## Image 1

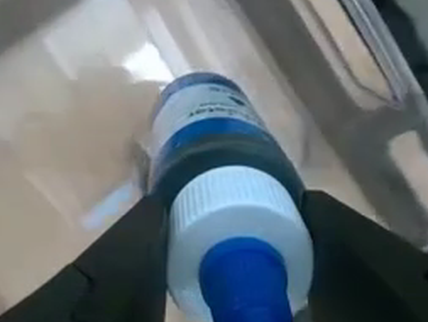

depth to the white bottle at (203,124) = 12 cm
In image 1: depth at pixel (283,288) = 9 cm
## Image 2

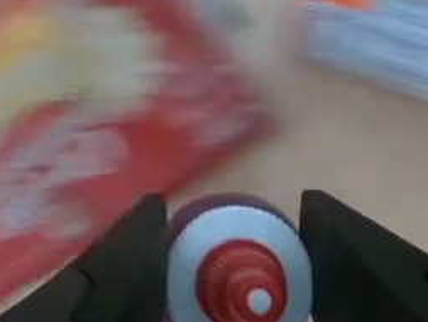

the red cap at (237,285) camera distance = 9 cm
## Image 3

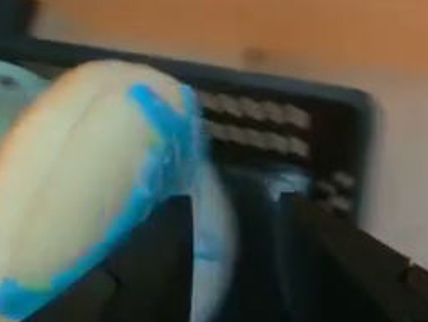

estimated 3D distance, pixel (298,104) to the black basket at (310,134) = 1 cm
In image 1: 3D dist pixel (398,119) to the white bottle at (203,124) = 19 cm
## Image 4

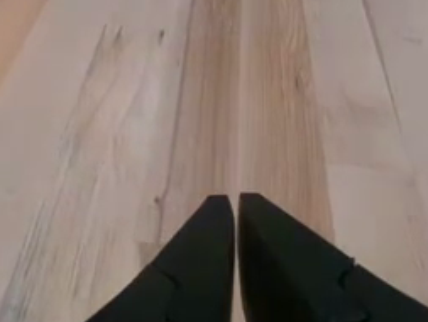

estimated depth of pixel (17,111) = 28 cm
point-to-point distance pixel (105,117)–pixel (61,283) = 10 cm
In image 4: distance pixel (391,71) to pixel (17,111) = 22 cm
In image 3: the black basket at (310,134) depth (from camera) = 16 cm
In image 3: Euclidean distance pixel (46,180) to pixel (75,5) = 12 cm
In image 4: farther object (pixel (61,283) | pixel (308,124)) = Pixel (308,124)
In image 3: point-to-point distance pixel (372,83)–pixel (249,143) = 6 cm
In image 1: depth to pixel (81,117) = 28 cm
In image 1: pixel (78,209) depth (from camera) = 28 cm
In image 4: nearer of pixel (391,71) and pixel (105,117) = Pixel (105,117)
